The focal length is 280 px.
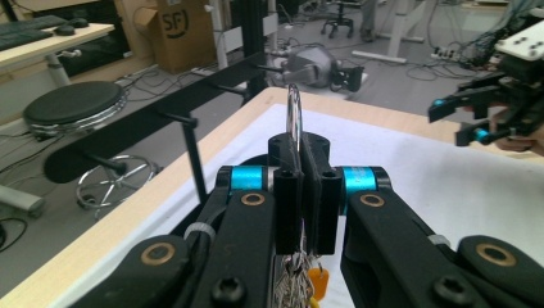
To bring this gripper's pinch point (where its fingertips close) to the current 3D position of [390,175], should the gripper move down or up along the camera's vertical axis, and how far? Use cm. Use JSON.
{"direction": "down", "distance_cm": 2.6}

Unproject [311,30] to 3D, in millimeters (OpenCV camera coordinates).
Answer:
(477, -1517, 3403)

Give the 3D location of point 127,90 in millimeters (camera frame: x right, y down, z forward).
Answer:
(-1176, -516, 2254)

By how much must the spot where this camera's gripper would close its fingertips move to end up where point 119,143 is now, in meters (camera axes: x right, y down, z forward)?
(-0.124, -0.016, 0.095)

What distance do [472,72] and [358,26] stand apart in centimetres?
155.4

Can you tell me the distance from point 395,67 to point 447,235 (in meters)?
2.419

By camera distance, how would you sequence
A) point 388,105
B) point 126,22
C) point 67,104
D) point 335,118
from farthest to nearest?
point 126,22 > point 388,105 > point 67,104 > point 335,118

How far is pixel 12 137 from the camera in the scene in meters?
1.739

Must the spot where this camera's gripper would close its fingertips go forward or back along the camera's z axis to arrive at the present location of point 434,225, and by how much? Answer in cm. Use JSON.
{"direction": "forward", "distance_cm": 24.1}

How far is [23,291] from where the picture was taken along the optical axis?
1.052ft

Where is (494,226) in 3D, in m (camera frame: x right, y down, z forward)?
(0.281, 0.092, 0.349)

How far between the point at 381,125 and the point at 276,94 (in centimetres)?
25.9

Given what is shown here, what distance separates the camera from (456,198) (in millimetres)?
389

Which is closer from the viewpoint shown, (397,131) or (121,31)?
(397,131)

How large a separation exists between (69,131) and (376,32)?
317.0 centimetres

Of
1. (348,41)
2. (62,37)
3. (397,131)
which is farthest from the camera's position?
(348,41)

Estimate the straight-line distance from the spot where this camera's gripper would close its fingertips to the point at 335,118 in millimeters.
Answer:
475

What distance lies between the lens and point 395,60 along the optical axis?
247.3 cm

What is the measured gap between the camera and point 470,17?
3163 millimetres

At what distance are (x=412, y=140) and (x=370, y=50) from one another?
2582mm

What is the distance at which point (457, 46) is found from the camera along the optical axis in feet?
8.222

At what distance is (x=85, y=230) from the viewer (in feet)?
3.781

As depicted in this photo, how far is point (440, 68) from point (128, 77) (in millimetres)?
2716

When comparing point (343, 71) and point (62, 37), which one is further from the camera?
point (343, 71)

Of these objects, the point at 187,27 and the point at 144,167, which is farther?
the point at 187,27

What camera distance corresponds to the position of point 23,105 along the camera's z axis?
1437 mm

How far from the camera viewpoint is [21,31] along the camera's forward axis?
3.952 feet
